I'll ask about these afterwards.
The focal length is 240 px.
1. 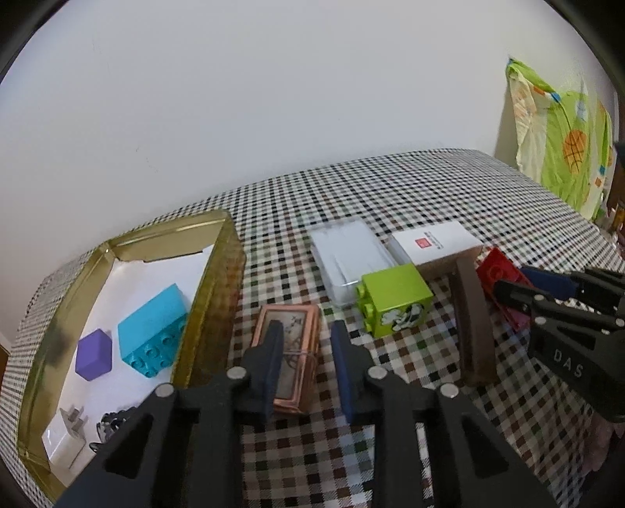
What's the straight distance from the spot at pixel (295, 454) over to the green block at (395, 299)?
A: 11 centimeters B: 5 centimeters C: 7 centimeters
A
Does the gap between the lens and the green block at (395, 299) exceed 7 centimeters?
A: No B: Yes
B
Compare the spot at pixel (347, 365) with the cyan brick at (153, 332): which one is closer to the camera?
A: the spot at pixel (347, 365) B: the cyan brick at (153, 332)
A
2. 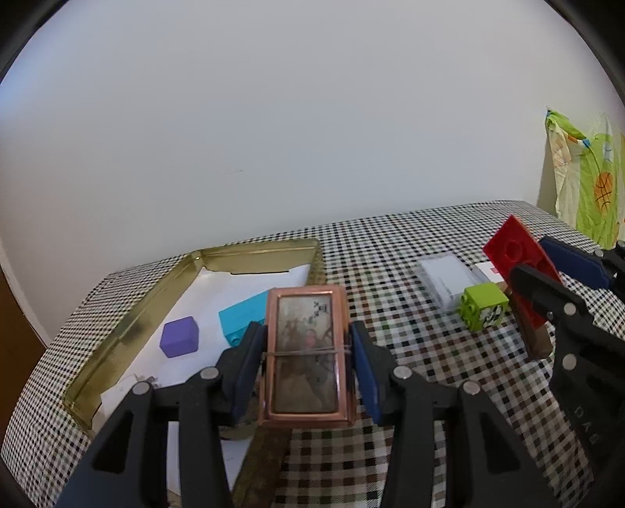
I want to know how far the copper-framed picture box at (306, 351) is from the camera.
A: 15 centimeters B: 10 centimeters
B
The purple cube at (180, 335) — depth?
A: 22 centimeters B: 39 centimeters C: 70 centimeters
A
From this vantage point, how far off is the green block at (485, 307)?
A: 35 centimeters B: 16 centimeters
B
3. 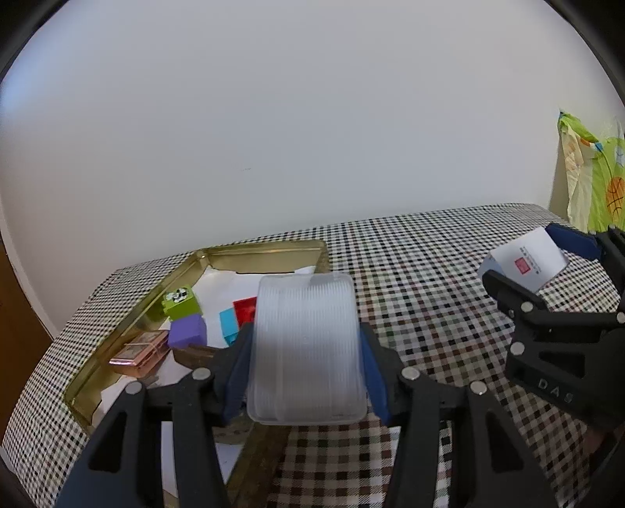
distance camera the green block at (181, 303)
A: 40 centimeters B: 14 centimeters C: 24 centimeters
C
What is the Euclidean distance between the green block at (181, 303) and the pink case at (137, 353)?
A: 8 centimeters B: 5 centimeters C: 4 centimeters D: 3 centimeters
A
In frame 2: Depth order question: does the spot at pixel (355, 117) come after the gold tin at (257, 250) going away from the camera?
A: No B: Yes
B
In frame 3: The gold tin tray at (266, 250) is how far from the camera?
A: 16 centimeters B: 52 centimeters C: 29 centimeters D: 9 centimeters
C
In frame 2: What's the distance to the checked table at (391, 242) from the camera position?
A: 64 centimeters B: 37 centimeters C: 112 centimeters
B
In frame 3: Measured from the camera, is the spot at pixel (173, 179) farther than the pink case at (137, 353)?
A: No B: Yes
B
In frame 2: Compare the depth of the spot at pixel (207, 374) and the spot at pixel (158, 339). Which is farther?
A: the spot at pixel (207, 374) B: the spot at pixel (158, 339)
B
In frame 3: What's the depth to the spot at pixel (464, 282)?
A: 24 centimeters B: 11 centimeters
A
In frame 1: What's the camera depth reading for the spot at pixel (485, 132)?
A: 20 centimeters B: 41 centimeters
B
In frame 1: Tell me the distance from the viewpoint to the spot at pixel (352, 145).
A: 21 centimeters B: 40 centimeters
B
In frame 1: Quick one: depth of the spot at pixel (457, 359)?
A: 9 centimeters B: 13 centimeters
B
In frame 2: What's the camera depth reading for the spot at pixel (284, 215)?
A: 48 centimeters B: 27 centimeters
A
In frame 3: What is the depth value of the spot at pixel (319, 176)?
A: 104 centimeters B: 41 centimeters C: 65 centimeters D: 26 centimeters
B
